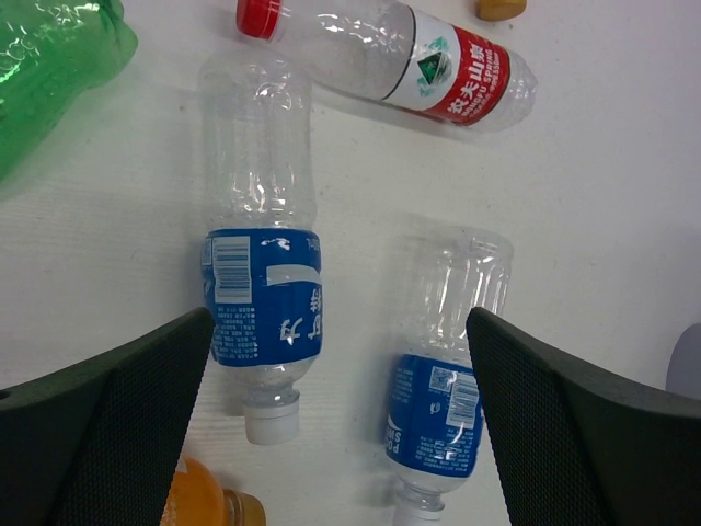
Prompt: Please tell me the depth of the spot at pixel (220, 351) as seen from the camera.
Response: 216 mm

Prompt: Is the blue-labelled bottle located at (261, 297) farther from the camera than the spot at pixel (565, 487), or is it the other way around?
Response: the blue-labelled bottle located at (261, 297)

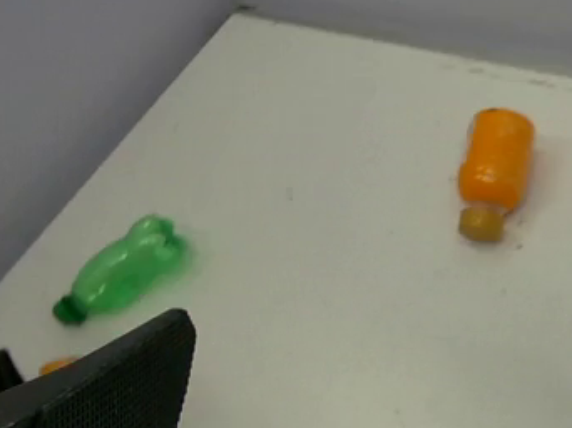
Prompt: Please tell me the depth of the spot at pixel (183, 161) as seen from the camera.
Response: 846 mm

Prompt: Is the spot at pixel (552, 288) farther from the camera than the green bottle located at (121, 266), or is it the other way around?
Response: the green bottle located at (121, 266)

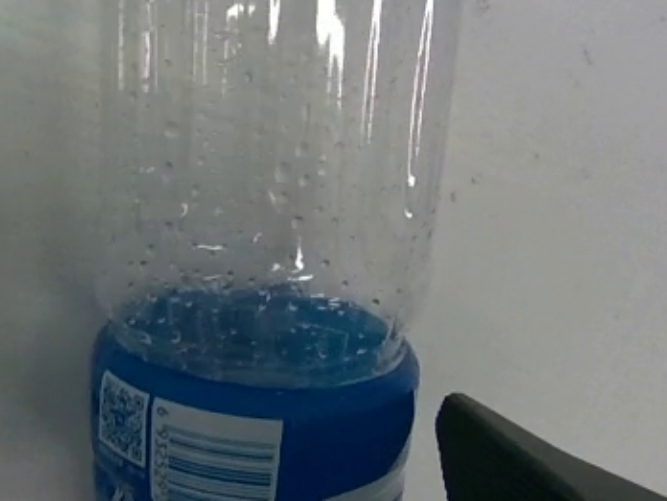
Prompt: Please tell me the depth of the blue label located at (253, 494) as seen from the camera.
Response: 122 mm

Prompt: Is the spot at pixel (152, 333) farther from the camera than the spot at pixel (363, 306), or is it the other way around?
Response: the spot at pixel (363, 306)

